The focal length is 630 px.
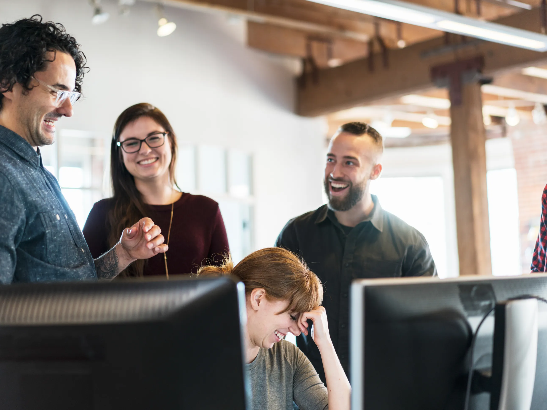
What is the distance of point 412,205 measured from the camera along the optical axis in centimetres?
876

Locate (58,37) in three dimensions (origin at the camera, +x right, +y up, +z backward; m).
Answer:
(-0.49, 0.38, -1.42)

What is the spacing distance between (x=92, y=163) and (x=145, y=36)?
1158mm

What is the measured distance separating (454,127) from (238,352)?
14.8 feet

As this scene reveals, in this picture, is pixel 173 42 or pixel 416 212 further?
pixel 416 212

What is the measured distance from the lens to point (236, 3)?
488 centimetres

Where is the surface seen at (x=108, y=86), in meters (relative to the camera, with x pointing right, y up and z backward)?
(-1.27, 0.91, -4.82)

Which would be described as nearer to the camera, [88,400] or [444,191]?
[88,400]

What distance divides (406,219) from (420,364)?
25.4ft

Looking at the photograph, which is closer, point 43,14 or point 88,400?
point 88,400

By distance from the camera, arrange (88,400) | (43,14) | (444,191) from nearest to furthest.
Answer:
(88,400) → (43,14) → (444,191)

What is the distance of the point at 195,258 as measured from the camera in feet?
7.15

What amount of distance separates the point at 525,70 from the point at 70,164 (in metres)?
4.39

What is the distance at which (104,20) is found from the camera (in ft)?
15.4

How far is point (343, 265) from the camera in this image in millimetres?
2389

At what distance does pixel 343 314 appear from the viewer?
2318 millimetres

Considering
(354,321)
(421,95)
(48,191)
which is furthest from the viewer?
(421,95)

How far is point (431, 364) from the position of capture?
111cm

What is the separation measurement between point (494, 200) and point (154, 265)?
6.93 metres

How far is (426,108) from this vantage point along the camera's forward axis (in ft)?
24.5

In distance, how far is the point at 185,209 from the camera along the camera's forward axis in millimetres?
2250

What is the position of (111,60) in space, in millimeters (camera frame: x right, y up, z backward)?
(-1257, 1123, -4862)

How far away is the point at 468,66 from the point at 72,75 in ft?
13.1
